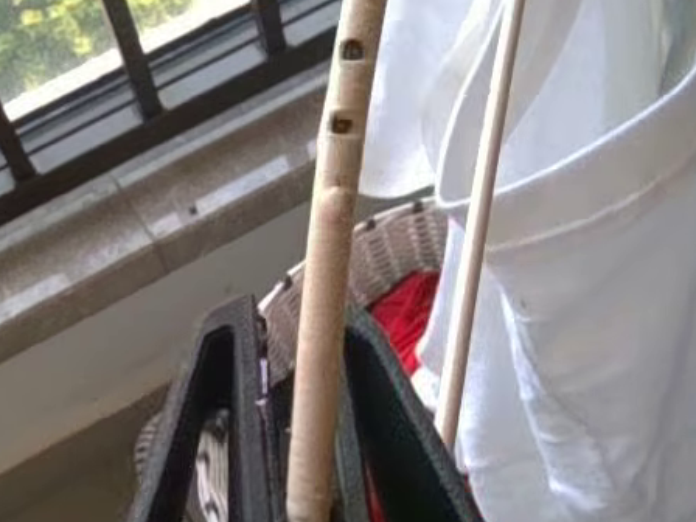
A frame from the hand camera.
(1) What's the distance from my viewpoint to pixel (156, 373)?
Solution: 106.9 cm
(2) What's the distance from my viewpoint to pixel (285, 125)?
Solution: 101.5 cm
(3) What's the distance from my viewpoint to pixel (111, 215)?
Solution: 97.3 cm
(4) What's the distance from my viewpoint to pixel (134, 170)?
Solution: 99.5 cm
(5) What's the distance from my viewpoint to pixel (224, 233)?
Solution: 97.6 cm
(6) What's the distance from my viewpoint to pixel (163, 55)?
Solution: 100.6 cm
